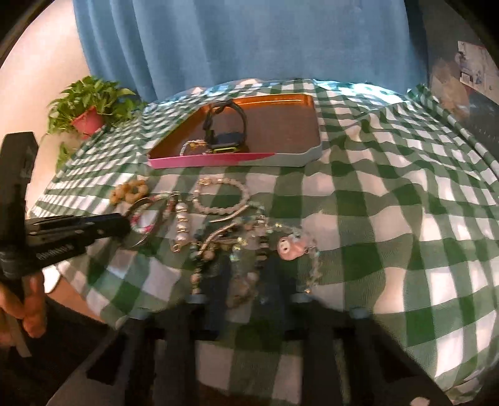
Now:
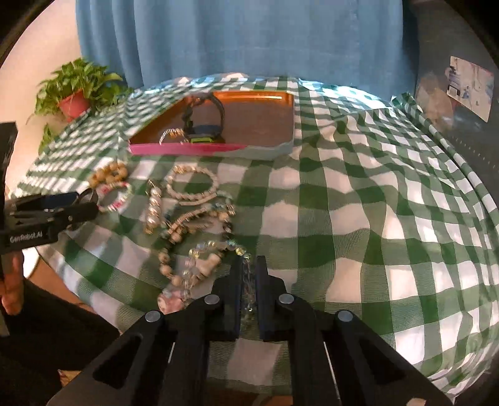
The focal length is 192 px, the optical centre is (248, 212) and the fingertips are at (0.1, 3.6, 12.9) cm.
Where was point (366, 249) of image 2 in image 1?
[410, 255]
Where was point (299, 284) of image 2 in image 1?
[347, 298]
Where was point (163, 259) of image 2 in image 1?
[195, 279]
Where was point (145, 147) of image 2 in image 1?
[166, 160]
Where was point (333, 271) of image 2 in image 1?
[381, 282]
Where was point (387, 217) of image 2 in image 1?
[423, 218]
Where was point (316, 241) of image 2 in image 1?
[360, 250]
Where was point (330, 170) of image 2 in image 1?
[362, 173]
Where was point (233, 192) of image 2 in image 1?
[266, 203]
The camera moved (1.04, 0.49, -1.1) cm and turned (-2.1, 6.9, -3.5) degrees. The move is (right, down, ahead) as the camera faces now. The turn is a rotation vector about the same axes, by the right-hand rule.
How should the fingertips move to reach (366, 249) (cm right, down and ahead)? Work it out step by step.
Same point in image 1: (410, 255)
Lens distortion: too large to triangulate
Estimated depth ≈ 12.2 cm
Right of the camera ≈ 8.9 cm
Down from the camera ≈ 2.8 cm
Offset = (right, down, depth) − fingertips = (8.9, 2.8, 12.2) − (0.1, 3.6, 12.9) = (8.8, -0.8, -0.7) cm
Between the fingers? no
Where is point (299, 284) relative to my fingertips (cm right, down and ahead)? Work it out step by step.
Same point in image 1: (347, 298)
Lens distortion: too large to triangulate
Estimated depth ≈ 11.4 cm
Right of the camera ≈ 3.3 cm
Down from the camera ≈ 4.6 cm
Offset = (right, down, depth) − fingertips = (3.3, 4.6, 11.4) − (0.1, 3.6, 12.9) = (3.2, 1.0, -1.5) cm
Between the fingers? maybe
